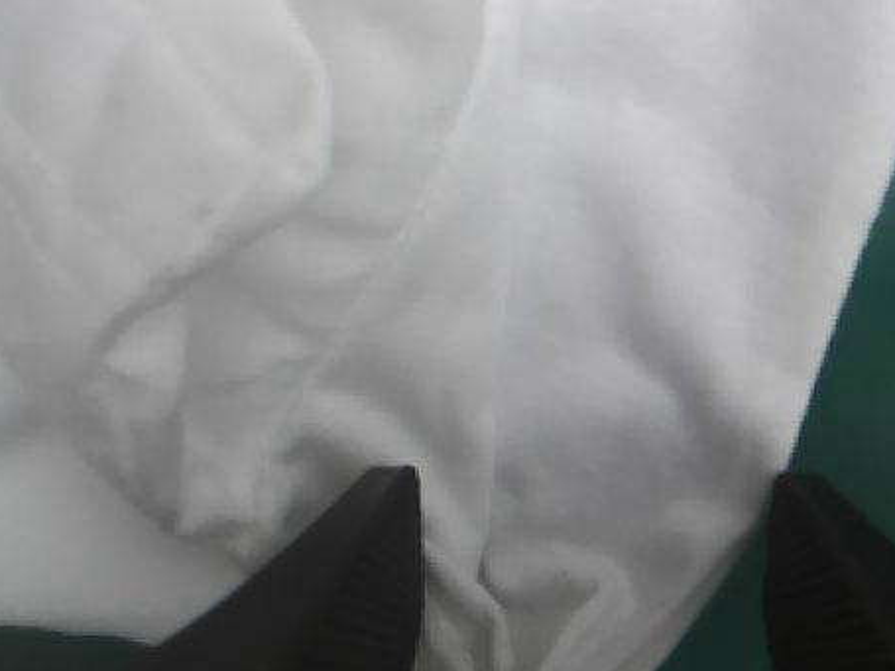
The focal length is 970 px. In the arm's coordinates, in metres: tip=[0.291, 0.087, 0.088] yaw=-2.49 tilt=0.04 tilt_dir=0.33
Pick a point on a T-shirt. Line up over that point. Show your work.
T-shirt: pixel (547, 624)
Spot straight below the gripper: (596, 509)
Offset right in the image ~ -0.006 m
Offset up in the image ~ -0.018 m
Image right, in the arm's axes = (cos(yaw), sin(yaw)) = (cos(-2.49), sin(-2.49)) = (-0.795, -0.606)
Image up, in the arm's axes = (-sin(yaw), cos(yaw)) = (0.606, -0.795)
Move = offset right * image right + offset up * image up = -0.006 * (-0.795, -0.606) + (-0.018) * (0.606, -0.795) = (-0.006, 0.018) m
New position = tip + move = (0.291, 0.087) + (-0.006, 0.018) = (0.285, 0.105) m
Length of the move = sqrt((-0.006)**2 + 0.018**2) = 0.019 m
Already lined up (within 0.02 m)? 0.019 < 0.02, so yes
